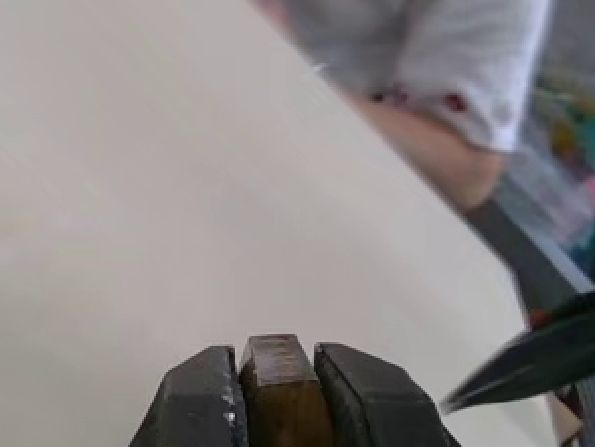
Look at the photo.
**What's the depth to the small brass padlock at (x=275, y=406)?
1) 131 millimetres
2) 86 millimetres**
2

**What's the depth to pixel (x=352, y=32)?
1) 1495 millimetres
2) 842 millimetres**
2

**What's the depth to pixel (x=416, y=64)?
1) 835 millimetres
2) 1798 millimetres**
1

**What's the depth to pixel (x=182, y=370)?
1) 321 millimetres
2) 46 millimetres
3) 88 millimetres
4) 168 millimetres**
3

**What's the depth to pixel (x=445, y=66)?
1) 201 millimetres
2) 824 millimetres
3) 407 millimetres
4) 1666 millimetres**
2

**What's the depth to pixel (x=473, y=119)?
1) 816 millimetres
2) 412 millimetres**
1

